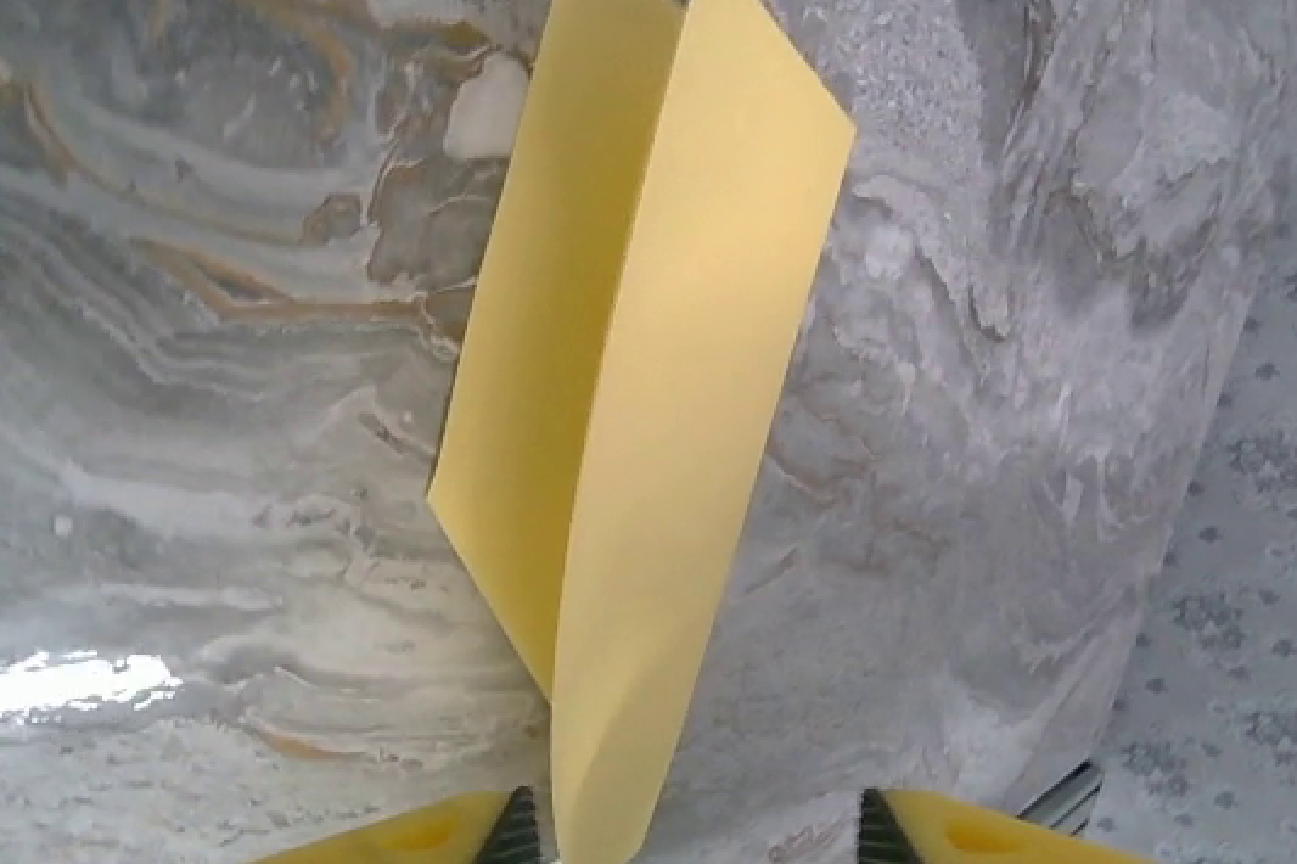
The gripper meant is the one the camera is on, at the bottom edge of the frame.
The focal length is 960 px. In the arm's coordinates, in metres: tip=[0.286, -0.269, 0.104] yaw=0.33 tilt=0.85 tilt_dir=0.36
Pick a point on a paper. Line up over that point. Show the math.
Paper: pixel (631, 149)
Spot straight below the gripper: (255, 547)
Offset right in the picture ≈ 0.079 m
Offset up in the picture ≈ 0.053 m
Picture right, in the arm's axes = (cos(yaw), sin(yaw)) = (cos(0.33), sin(0.33)) = (0.946, 0.324)
Picture up, in the arm's axes = (-sin(yaw), cos(yaw)) = (-0.324, 0.946)
Move = offset right × picture right + offset up × picture up = 0.079 × (0.946, 0.324) + 0.053 × (-0.324, 0.946) = (0.058, 0.076) m
Goal = tip + move = (0.286, -0.269) + (0.058, 0.076) = (0.344, -0.193) m
Distance to move = √(0.058² + 0.076²) = 0.096 m
Lined up before the move (within 0.02 m)? 0.096 ≥ 0.02, so no
